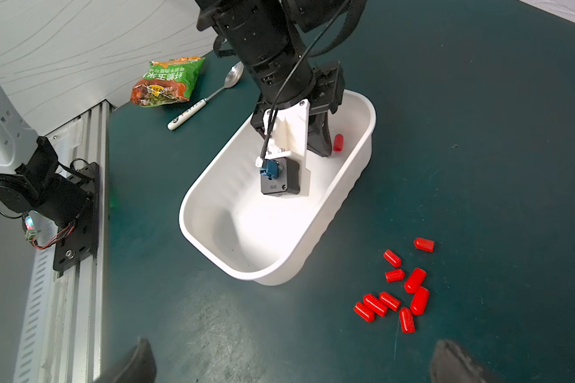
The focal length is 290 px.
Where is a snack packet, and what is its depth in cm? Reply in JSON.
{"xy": [167, 85], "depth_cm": 58.2}
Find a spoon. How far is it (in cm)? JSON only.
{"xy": [179, 121], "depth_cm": 56.3}
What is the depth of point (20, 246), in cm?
52.1
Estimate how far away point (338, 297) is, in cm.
31.3
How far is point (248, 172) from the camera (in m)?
0.427
